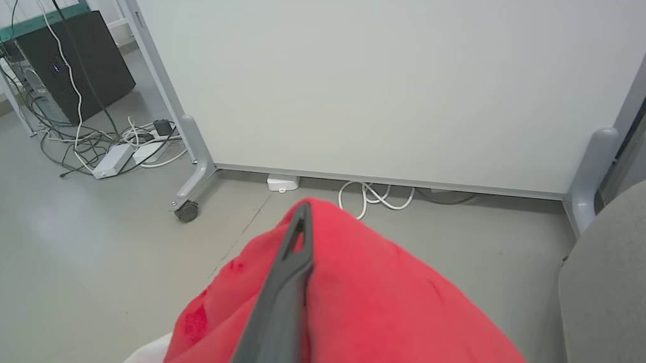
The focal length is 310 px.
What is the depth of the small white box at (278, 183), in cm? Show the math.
Real span ≈ 9.6 cm
Edge pixels: (267, 182), (298, 185)
Span in pixels = √((298 - 267)² + (185 - 182)²) = 31 px
Depth = focal length × real span / span in pixels = 310 × 9.6 / 31 = 96.0 cm
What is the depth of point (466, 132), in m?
0.633
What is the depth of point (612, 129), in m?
0.533
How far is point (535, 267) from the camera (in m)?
0.621
